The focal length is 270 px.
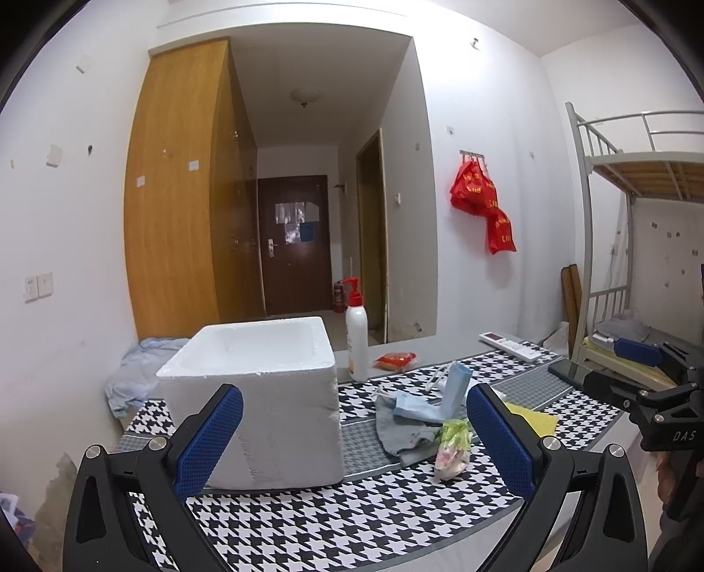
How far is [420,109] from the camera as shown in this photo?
137.6 centimetres

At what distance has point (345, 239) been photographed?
370.5cm

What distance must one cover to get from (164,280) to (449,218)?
5.595 feet

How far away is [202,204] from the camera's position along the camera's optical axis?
1238mm

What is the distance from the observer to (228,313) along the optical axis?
1620mm

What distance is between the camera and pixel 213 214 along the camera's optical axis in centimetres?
133.5

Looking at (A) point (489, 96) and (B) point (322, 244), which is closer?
(A) point (489, 96)

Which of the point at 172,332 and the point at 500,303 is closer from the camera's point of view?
the point at 172,332

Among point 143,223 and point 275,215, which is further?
point 275,215

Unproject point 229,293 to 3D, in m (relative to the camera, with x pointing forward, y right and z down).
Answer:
(1.694, -0.845, -0.083)

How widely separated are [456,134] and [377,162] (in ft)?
3.940

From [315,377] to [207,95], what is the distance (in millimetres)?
1771

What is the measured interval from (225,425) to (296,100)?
9.857 ft

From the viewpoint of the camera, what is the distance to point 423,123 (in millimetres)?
1397

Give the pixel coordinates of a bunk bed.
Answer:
(629, 249)

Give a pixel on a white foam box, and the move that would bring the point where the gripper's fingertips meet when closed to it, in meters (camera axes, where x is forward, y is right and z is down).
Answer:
(260, 396), offset (0.099, -0.086, 0.049)

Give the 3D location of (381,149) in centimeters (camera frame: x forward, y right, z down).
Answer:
(207.7, 24.0, -136.7)

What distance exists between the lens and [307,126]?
2.877m

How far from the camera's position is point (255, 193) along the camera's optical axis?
347.4cm
